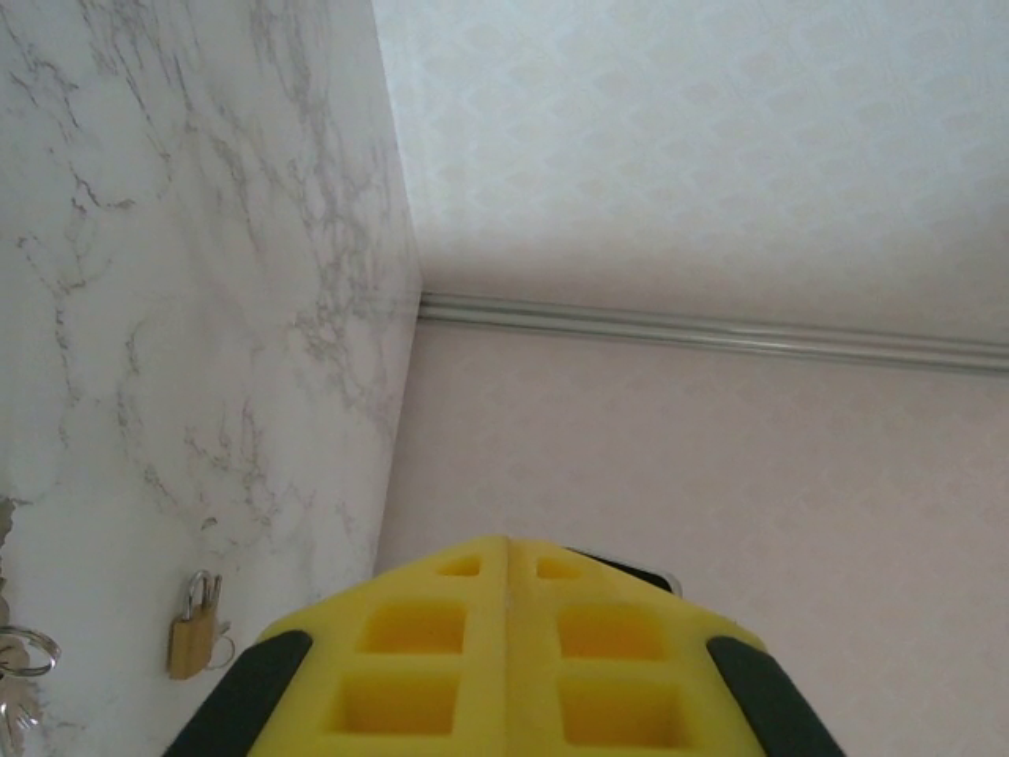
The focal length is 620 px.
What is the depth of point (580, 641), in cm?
7.2
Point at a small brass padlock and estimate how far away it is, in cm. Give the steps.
Position in the image: (194, 630)
Opposite edges: (188, 677), (201, 571)
Size in pixels = √((201 − 188)² + (677 − 571)²) = 107 px
Actual size ≈ 4.4 cm
Distance from the camera = focal length × actual size ÷ size in pixels = 620 × 4.4 ÷ 107 = 25.5 cm
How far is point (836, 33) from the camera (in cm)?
44.0
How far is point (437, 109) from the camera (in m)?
0.550
